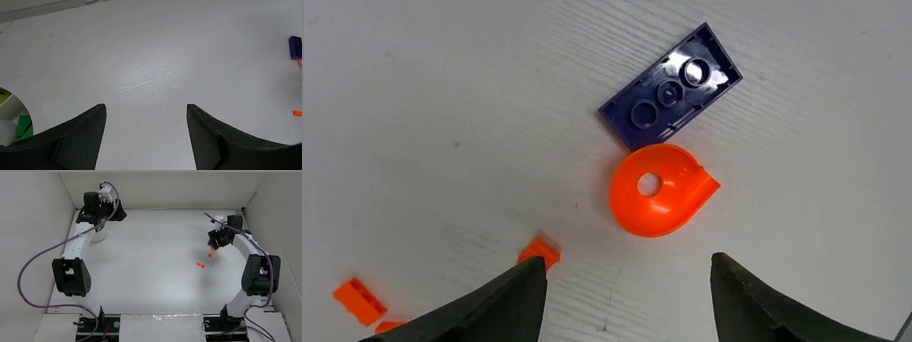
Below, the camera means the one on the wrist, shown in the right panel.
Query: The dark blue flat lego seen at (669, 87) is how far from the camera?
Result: About 19.6cm.
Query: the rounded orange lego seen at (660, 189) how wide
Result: About 4.8cm.
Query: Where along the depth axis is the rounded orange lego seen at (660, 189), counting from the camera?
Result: About 20.1cm.
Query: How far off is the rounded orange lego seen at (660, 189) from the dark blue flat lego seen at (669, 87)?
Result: About 4.8cm.
